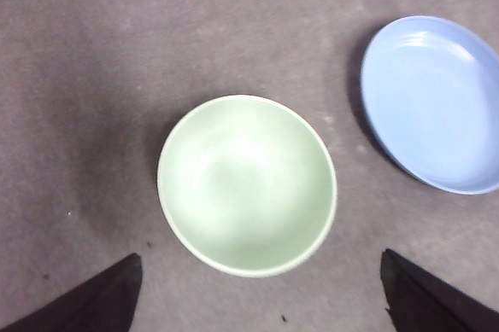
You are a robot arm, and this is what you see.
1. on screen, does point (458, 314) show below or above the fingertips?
below
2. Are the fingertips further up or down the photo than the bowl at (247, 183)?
down
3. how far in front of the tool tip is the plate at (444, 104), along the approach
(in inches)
12.6 inches
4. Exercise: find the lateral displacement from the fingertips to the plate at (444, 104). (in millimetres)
right by 198 millimetres
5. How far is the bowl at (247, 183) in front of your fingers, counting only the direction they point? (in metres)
0.201 metres
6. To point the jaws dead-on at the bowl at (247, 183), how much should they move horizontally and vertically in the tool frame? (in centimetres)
left by 1.4 centimetres, down by 5.7 centimetres
